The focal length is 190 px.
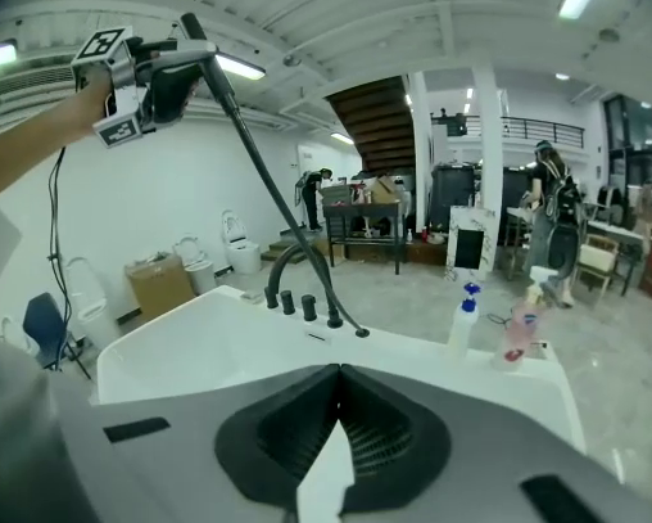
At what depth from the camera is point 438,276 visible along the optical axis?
205.1 cm

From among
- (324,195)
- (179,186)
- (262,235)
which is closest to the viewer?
(179,186)

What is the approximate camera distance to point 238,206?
3.157m

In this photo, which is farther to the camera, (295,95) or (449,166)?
(295,95)

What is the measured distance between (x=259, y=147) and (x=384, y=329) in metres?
3.776

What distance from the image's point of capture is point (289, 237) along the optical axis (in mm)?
4104

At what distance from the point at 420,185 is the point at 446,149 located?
50.51 inches

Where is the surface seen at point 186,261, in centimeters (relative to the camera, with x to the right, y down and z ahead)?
(-187.2, -2.0, 232.9)

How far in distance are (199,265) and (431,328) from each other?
271.4 cm

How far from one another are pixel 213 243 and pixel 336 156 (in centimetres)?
451.1

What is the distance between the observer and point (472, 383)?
1.152 ft

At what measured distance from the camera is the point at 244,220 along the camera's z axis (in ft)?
10.785

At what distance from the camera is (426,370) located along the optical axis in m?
0.421

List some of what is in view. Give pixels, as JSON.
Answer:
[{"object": "holder", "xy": [362, 332]}]

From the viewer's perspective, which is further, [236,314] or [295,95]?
[295,95]

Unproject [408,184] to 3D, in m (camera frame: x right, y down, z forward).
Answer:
(1.421, -1.361, 3.098)

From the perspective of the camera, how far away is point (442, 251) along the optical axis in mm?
2265

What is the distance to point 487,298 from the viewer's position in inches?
58.24
